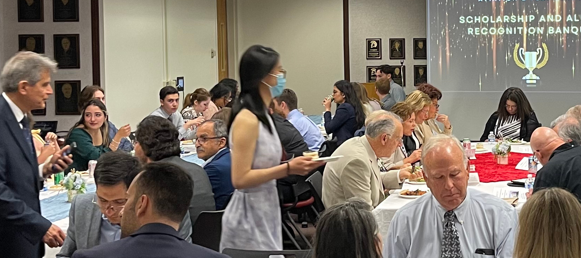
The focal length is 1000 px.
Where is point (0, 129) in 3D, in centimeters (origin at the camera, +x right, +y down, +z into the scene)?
(-122, 1, 452)

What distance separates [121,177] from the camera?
4368 millimetres

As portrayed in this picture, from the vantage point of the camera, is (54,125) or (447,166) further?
(54,125)

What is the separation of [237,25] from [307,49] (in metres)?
1.25

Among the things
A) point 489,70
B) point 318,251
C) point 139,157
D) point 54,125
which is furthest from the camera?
point 489,70

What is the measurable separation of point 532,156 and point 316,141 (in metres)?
2.56

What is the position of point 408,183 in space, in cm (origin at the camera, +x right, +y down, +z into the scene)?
(84, 38, 712)

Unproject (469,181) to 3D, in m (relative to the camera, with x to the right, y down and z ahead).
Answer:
(1.29, 0.37, 7.12)

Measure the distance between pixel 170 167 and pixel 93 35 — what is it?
9.50 meters

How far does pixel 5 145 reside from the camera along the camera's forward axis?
4.52 meters

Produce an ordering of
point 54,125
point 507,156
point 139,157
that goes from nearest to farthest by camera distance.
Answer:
point 139,157 → point 507,156 → point 54,125

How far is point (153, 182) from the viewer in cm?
303

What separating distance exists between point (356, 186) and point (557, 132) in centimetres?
143

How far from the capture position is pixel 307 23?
55.8 feet

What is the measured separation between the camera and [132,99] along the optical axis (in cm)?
1312

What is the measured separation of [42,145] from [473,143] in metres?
4.35

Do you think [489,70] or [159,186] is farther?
[489,70]

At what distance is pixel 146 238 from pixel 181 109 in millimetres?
11467

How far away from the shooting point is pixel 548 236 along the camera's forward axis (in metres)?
2.72

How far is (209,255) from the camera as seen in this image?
293cm

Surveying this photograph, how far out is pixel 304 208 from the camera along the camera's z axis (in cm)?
800

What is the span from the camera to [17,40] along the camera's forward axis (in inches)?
501

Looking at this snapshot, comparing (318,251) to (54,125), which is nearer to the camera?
(318,251)
